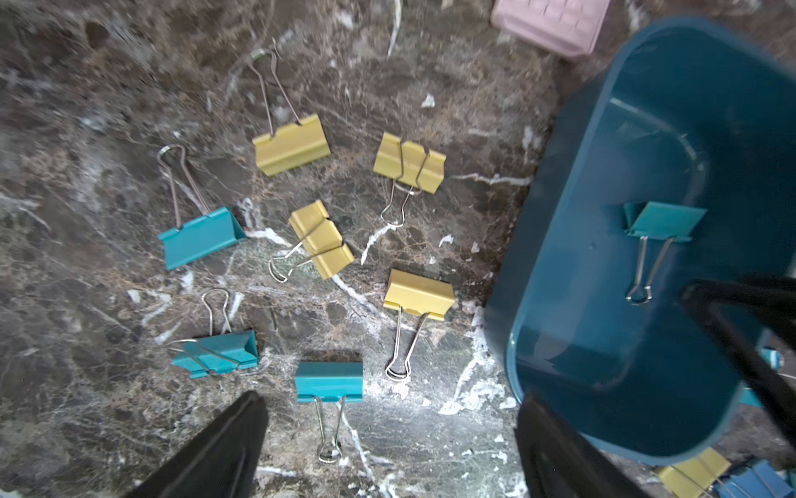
How far does the hand need to go straight ahead to be even with the yellow binder clip near <421, 296> in centimeters? Round it. Spell it out.
Answer:
eleven centimetres
State whether the yellow binder clip near <421, 296> appears left or right of the gripper.
Answer:
right
Give the lateral move that would center the gripper on the blue clip near <222, 353>. Report lengths in centimeters. Round it. Spell it out.
Answer:
left: twelve centimetres
